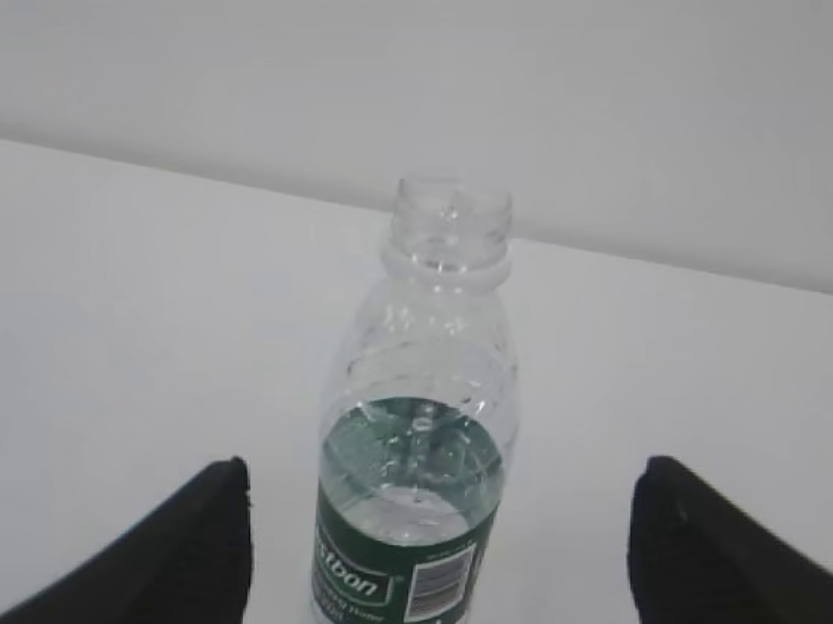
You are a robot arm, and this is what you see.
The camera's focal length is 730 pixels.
In the camera picture, the vertical way to aim at the bottle at (x=413, y=493) is down.
The along-axis distance from the fingertips to the bottle at (x=413, y=493) works out to sixty-four millimetres.
Relative to the jaws, the side-to-side position of the bottle at (x=413, y=493) is five millimetres left.
